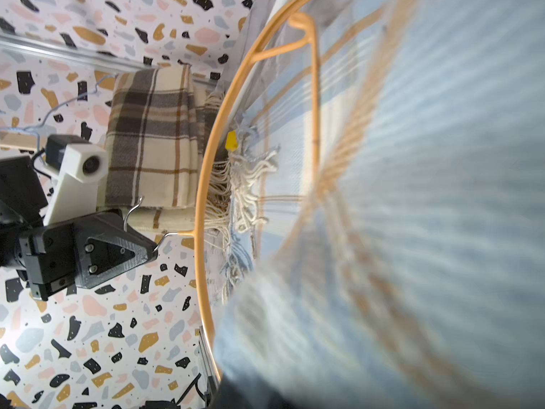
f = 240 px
Of the two, the surface at (x=52, y=7) and the surface at (x=186, y=399), the farther is the surface at (x=186, y=399).
Seen from the camera, the surface at (x=128, y=379) lies at a depth of 27.3 inches.
Between the surface at (x=243, y=223) and the surface at (x=252, y=367), the nearer to the camera turns out to be the surface at (x=252, y=367).
